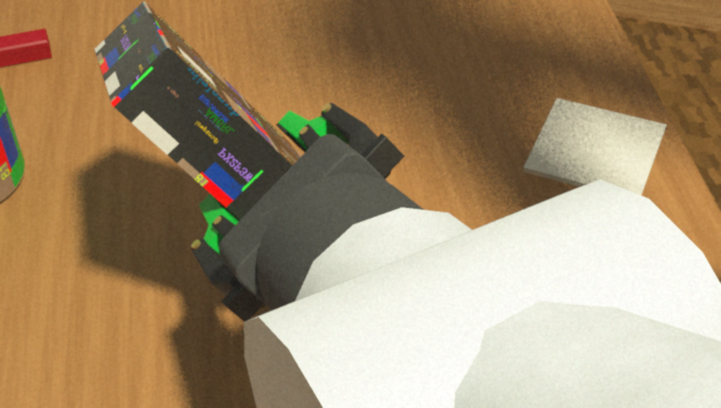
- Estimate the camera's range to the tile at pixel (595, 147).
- 70.6 cm
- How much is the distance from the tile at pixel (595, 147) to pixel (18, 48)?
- 40.2 cm
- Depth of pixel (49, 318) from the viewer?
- 62.2 cm
